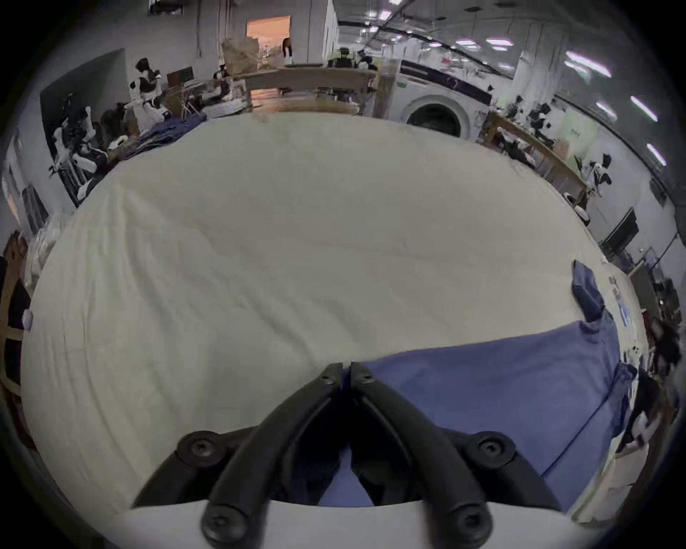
the spot at pixel (272, 289) depth value - 16cm.
the spot at pixel (476, 307) depth value - 18cm.
the spot at pixel (489, 212) depth value - 29cm.
the spot at pixel (390, 97) depth value - 78cm.
the spot at pixel (366, 110) depth value - 106cm.
the spot at pixel (476, 172) depth value - 39cm.
the spot at pixel (445, 178) distance from lens - 33cm.
distance the spot at pixel (390, 97) to the spot at pixel (366, 110) - 34cm.
